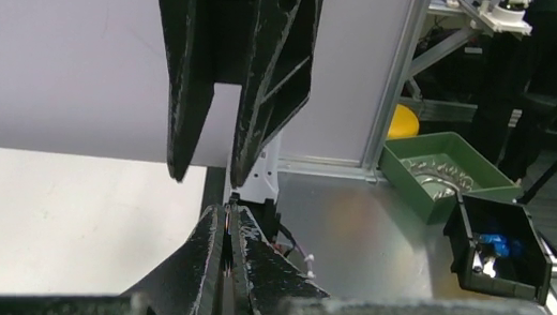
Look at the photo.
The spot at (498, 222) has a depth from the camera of 0.861 meters.
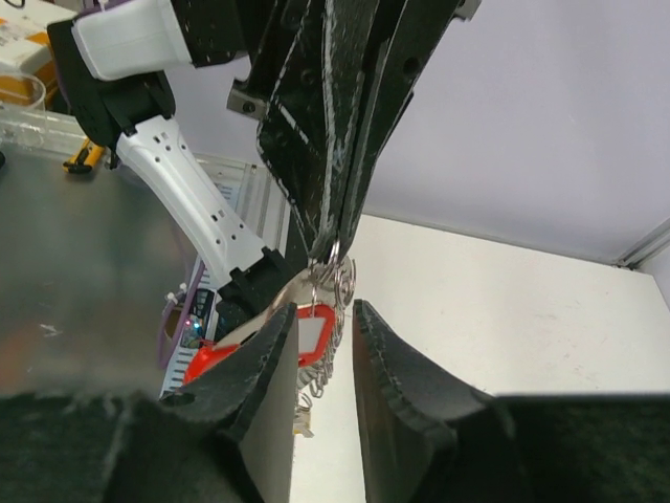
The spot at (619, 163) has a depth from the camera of 0.760 meters.
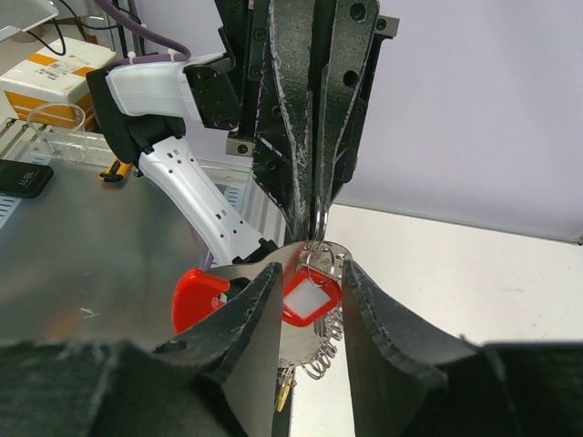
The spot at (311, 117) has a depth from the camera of 0.193 meters.
